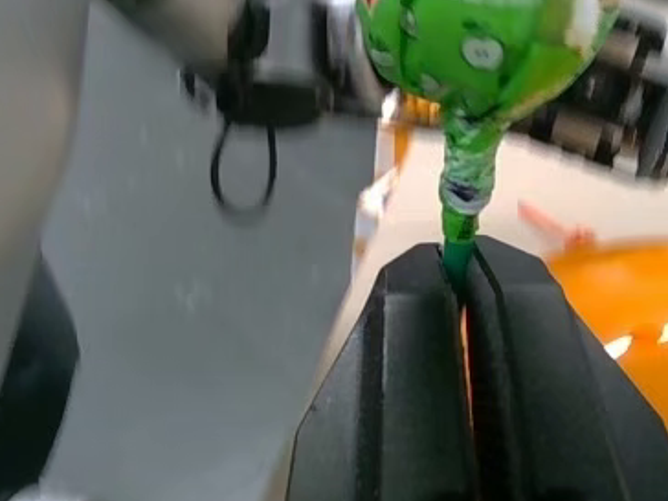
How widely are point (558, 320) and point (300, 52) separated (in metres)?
0.327

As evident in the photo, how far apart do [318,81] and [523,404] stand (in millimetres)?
338

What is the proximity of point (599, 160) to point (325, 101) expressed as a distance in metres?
0.183

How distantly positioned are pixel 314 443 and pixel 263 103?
0.337 metres

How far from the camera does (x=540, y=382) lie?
6.6 cm

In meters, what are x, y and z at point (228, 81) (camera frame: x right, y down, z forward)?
(-0.055, -0.089, 0.382)

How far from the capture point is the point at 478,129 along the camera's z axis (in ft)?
0.277

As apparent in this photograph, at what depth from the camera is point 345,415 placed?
0.067m

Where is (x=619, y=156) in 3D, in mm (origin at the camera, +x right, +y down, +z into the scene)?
(99, -33, 242)

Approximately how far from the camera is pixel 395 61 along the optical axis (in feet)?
0.280

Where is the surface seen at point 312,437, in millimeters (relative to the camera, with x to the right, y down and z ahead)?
(-2, 17, 66)

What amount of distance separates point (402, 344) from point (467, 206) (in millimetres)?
25

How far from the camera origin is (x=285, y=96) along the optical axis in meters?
0.386

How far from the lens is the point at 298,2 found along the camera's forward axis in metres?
0.373

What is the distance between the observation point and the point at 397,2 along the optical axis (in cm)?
8.4

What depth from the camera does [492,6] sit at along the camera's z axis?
79 millimetres

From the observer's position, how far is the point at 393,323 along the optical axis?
7.4 cm
